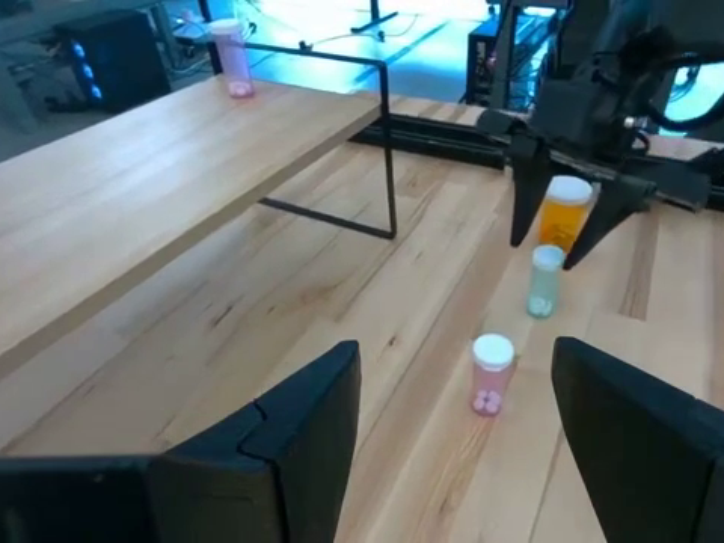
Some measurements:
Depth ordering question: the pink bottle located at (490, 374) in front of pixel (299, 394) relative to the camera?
No
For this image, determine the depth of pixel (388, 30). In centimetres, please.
388.1
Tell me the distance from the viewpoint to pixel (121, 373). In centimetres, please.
41.4
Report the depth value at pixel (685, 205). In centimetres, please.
30.3
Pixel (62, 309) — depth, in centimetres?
25.0
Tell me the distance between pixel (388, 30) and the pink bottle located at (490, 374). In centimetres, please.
408.0
